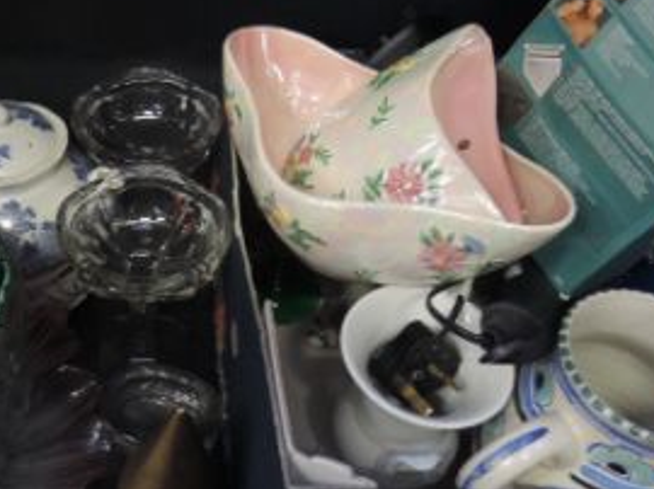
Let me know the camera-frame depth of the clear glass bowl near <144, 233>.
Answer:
1.077 m
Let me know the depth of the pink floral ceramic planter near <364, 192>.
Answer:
0.882 m
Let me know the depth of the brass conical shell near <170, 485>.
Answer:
0.872 m
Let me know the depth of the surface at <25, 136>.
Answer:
1.025 m
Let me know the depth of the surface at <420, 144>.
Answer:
0.867 m
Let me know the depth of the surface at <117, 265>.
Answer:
1.051 m
